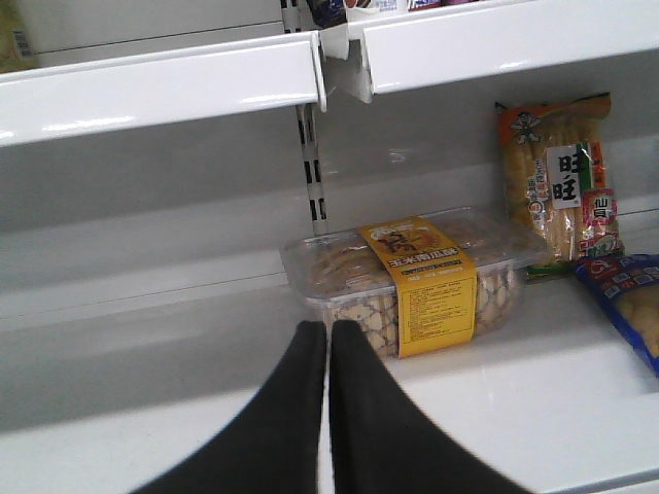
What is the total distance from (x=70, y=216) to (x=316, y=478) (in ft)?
2.02

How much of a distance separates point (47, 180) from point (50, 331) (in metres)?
0.19

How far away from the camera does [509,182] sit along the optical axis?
0.59 m

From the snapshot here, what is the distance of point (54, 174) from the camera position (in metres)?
0.58

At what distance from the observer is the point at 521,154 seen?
0.57 metres

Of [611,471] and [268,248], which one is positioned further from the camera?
[268,248]

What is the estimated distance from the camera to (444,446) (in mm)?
69

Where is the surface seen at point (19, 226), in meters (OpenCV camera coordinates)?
(-0.365, -0.004, 0.597)

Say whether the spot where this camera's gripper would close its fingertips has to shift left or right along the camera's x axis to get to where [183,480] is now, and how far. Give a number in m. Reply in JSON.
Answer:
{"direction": "left", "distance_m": 0.017}

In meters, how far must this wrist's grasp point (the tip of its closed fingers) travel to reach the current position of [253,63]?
0.16

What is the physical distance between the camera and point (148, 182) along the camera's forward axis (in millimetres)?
592

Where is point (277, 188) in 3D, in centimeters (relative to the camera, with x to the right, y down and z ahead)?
(-6.4, -5.0, 61.0)

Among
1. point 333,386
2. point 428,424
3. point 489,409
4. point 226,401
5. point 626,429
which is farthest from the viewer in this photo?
point 226,401

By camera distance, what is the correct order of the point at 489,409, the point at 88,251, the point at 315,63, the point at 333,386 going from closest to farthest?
the point at 333,386 → the point at 315,63 → the point at 489,409 → the point at 88,251

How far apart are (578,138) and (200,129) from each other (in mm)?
427

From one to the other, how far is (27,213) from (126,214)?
0.11m

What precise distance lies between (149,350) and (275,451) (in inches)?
21.11

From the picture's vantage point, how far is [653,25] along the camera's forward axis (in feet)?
0.75

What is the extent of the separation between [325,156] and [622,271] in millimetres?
338

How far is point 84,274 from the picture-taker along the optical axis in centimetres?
62.5

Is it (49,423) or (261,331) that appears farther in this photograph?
(261,331)

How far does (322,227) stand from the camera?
63.1cm

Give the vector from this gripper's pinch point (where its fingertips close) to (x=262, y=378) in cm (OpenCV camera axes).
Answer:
(-6.5, 11.2, 36.3)

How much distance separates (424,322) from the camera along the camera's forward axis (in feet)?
1.49

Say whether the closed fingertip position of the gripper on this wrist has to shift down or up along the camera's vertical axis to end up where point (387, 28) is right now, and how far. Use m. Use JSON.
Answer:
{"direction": "up", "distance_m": 0.118}

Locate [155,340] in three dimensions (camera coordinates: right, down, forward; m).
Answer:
(-0.197, 0.125, 0.574)

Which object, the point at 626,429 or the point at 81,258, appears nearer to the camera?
the point at 626,429
